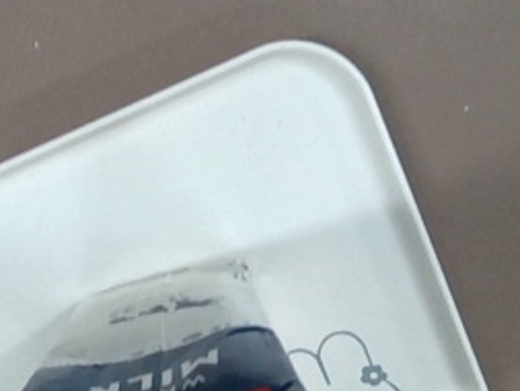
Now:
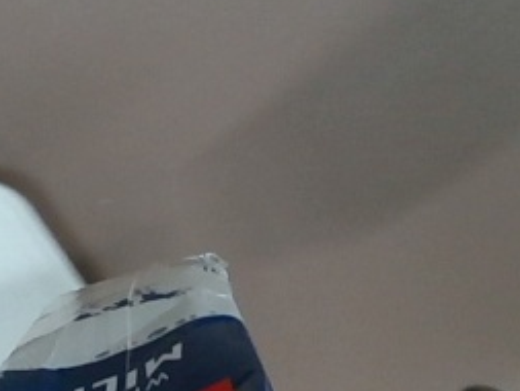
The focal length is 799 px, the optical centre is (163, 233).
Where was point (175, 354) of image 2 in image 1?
moved
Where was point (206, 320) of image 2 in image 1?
moved
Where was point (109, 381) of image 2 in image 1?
moved
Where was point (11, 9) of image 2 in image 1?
out of view
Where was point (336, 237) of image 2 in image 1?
out of view
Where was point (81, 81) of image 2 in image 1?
out of view
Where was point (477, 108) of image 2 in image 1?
out of view
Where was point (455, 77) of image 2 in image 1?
out of view
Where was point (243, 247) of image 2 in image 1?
out of view
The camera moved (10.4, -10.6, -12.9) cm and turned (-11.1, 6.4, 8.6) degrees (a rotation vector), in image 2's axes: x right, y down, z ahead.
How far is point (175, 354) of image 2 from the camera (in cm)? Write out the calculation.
Match in image 1: it moved, so can't triangulate
Depth: about 16.6 cm
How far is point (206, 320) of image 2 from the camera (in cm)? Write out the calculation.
Match in image 1: it moved, so can't triangulate
Depth: about 18.1 cm
